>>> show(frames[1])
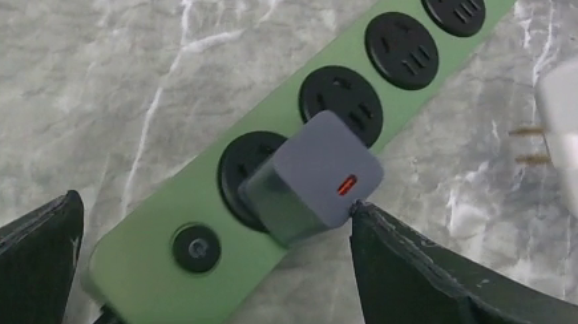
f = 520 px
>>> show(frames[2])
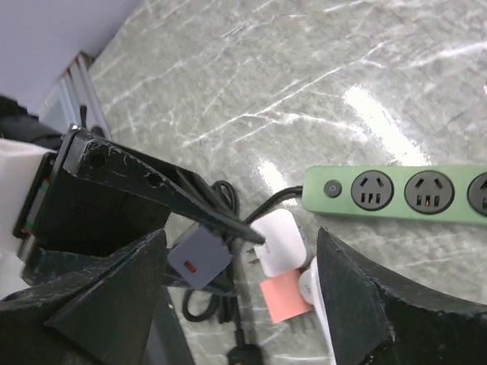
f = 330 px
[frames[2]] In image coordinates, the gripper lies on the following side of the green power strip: left.
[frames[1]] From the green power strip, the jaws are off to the right as seen in the photo.
